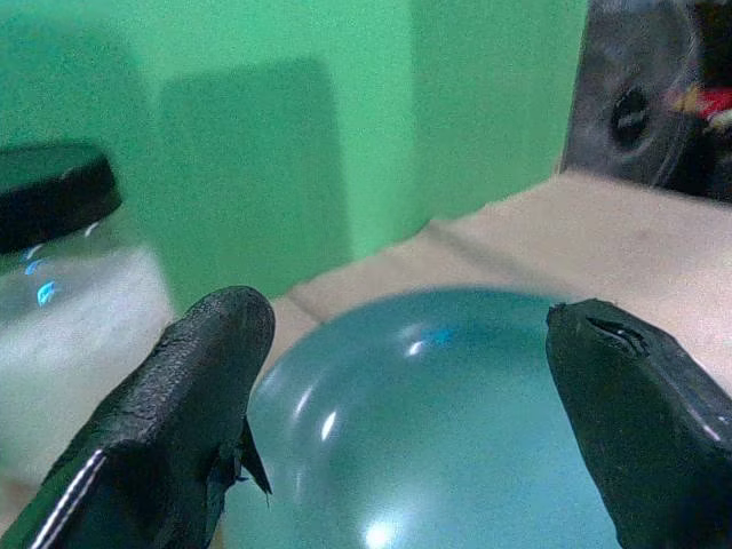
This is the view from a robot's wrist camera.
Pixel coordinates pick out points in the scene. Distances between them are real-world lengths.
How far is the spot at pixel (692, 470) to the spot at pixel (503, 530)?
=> The real-world distance between the spot at pixel (692, 470) and the spot at pixel (503, 530) is approximately 162 mm.
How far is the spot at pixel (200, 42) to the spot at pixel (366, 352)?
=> The real-world distance between the spot at pixel (200, 42) and the spot at pixel (366, 352) is approximately 223 mm.
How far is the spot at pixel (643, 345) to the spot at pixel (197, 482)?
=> The real-world distance between the spot at pixel (643, 345) and the spot at pixel (197, 482) is approximately 73 mm.
